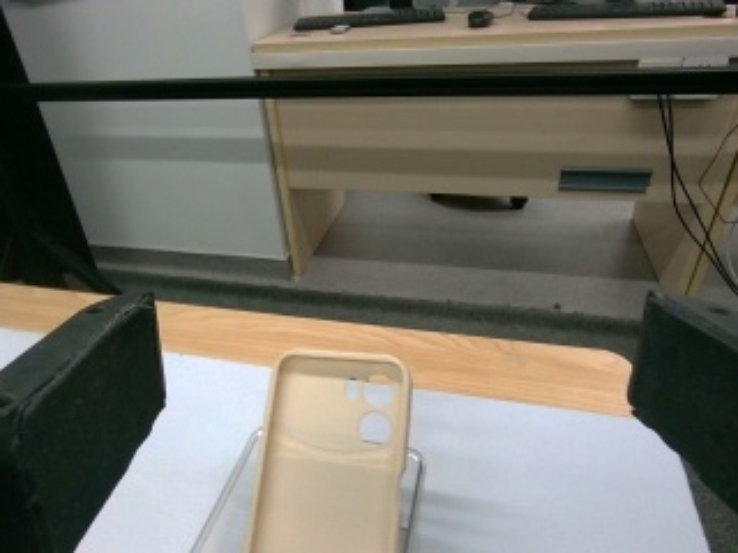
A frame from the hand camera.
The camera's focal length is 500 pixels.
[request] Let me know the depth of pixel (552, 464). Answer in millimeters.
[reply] Depth: 342mm.
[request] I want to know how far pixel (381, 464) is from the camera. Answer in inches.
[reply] That's 10.6in.
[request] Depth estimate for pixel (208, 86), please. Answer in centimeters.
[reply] 107.6cm, roughly.
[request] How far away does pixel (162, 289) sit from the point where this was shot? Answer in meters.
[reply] Depth: 1.731m.
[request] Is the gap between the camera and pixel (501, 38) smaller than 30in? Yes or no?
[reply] no
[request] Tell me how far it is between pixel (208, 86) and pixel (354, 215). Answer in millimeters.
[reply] About 1089mm.
